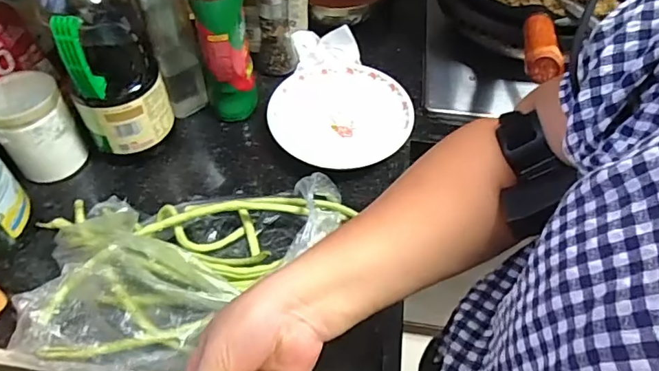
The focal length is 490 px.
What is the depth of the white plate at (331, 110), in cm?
71.2
